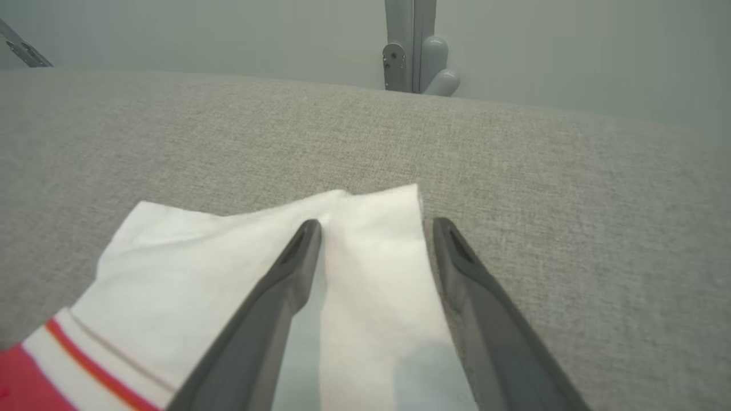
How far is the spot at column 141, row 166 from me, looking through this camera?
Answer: 17.2 cm
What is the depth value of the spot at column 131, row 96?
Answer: 22.9 cm
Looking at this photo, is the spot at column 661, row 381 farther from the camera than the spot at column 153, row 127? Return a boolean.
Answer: false
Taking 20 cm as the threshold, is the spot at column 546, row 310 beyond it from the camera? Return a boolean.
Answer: false
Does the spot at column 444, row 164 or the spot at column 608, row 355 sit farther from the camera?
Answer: the spot at column 444, row 164
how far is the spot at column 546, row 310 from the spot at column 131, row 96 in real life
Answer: 32.0 cm
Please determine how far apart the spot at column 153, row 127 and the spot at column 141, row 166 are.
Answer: 4.2 cm
